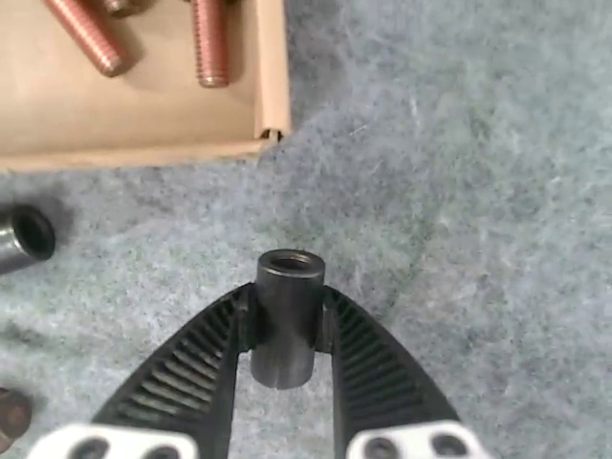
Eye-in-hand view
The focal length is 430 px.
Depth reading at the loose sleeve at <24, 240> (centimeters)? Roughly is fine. 13
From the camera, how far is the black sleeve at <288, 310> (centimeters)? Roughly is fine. 11
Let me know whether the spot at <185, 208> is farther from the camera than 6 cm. yep
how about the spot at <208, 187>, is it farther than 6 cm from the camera yep
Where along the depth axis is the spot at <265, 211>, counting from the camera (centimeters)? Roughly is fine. 14
